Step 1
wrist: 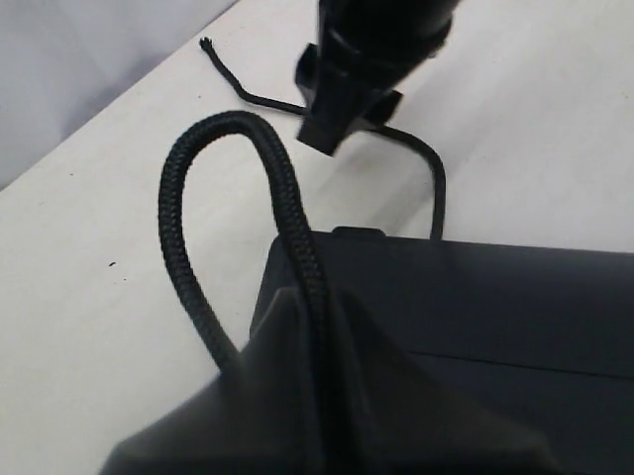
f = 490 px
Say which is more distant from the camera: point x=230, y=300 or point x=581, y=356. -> point x=230, y=300
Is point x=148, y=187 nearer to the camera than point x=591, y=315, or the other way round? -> point x=591, y=315
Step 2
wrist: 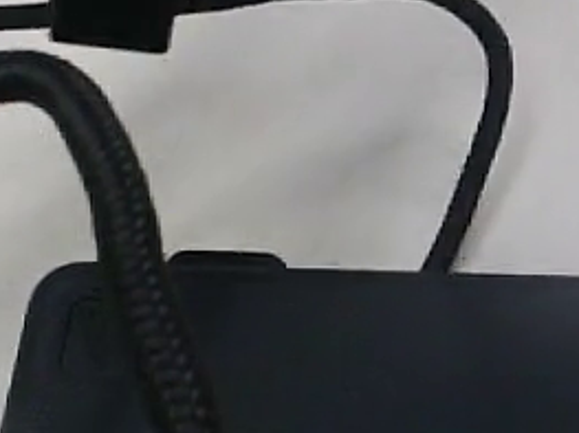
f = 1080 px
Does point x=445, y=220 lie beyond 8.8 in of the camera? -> Yes
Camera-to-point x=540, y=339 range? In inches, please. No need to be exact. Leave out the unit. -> 9
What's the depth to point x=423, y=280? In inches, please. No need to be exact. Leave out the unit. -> 10
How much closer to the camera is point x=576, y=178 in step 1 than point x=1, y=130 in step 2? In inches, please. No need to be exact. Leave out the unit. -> 2
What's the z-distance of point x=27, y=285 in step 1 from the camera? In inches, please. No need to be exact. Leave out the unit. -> 14
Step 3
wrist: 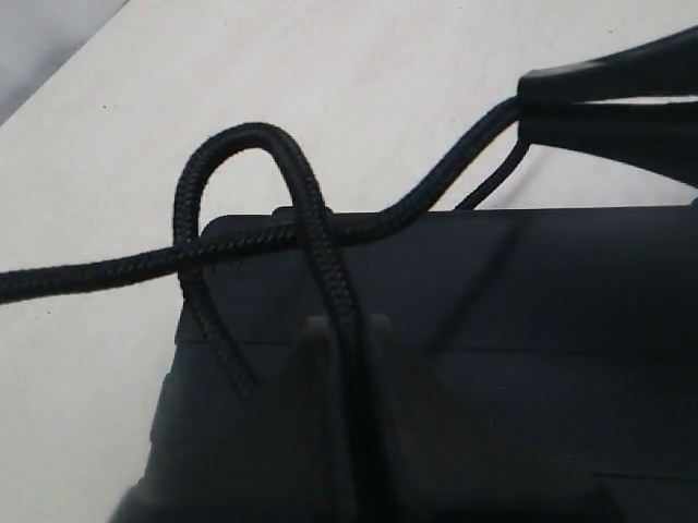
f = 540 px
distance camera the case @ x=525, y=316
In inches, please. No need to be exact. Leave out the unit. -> 8
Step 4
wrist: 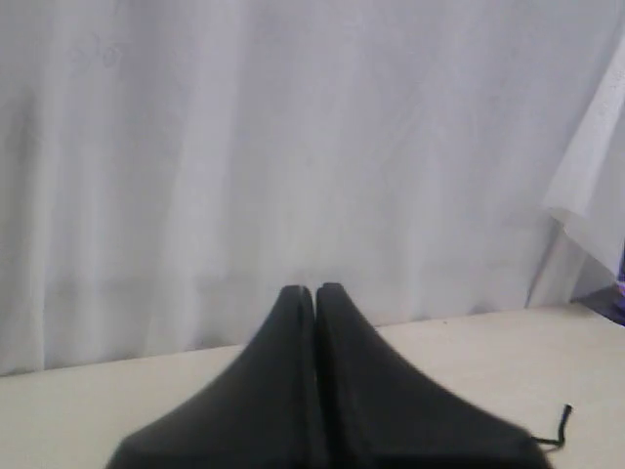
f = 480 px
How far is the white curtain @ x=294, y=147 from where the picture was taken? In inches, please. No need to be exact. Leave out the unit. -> 27
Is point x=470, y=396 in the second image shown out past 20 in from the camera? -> No
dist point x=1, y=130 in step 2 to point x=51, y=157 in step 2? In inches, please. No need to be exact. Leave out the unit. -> 1
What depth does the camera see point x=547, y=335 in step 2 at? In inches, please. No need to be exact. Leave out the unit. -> 9
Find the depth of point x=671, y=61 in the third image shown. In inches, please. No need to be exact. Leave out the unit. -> 5
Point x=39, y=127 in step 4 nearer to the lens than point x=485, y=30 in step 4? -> Yes
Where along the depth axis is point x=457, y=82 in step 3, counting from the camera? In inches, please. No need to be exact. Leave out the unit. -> 13
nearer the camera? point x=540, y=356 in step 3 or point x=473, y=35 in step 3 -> point x=540, y=356 in step 3
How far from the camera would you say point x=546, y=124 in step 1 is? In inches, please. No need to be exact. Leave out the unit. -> 14
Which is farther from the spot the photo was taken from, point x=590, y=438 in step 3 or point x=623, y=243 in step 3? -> point x=623, y=243 in step 3
